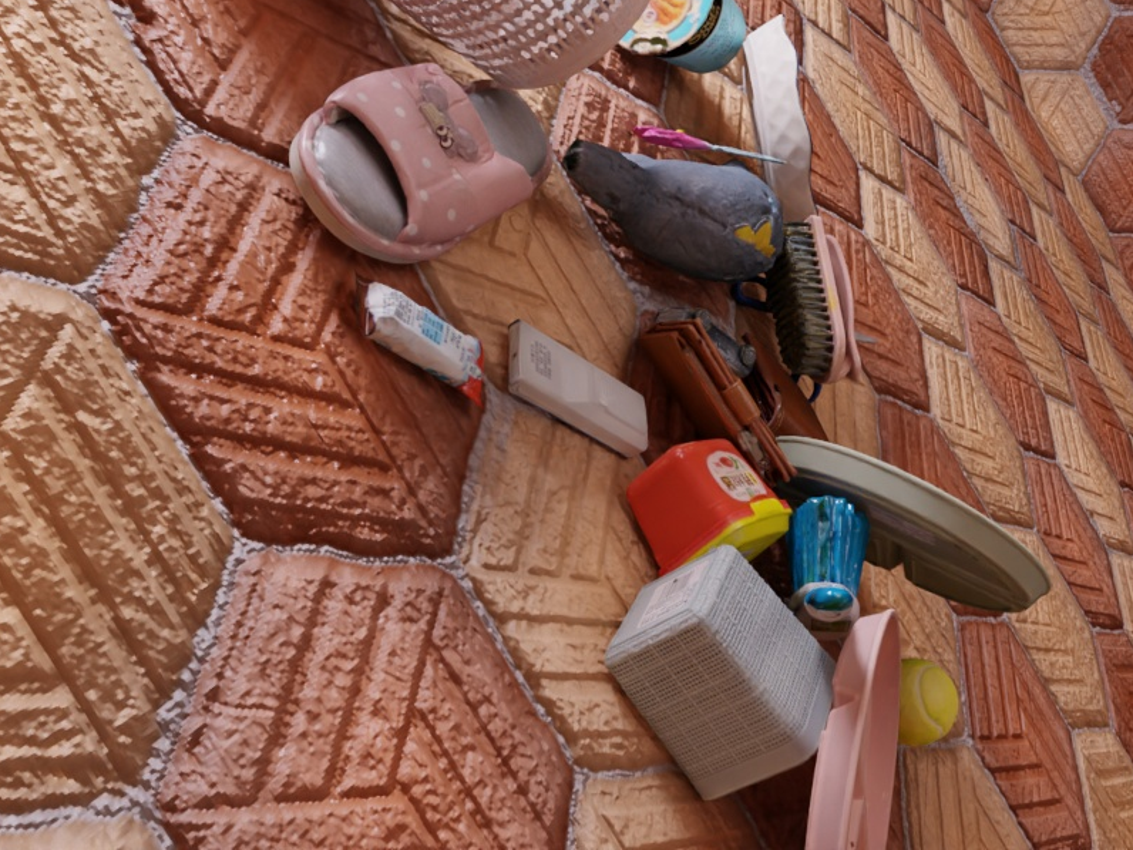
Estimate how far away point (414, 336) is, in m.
0.725
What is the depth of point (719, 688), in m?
0.737
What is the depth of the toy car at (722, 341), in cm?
100.1
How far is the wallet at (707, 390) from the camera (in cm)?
92.9
